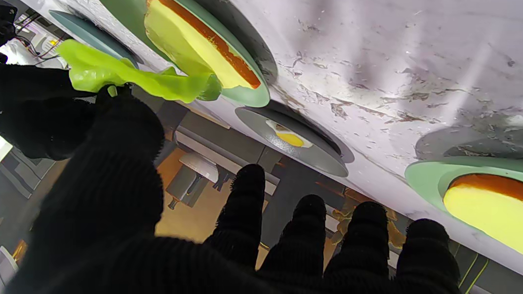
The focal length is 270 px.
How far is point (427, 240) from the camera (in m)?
0.104
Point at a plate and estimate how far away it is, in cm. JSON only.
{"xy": [307, 156], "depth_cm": 42.4}
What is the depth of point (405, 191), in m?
0.363
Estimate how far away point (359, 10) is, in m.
0.122
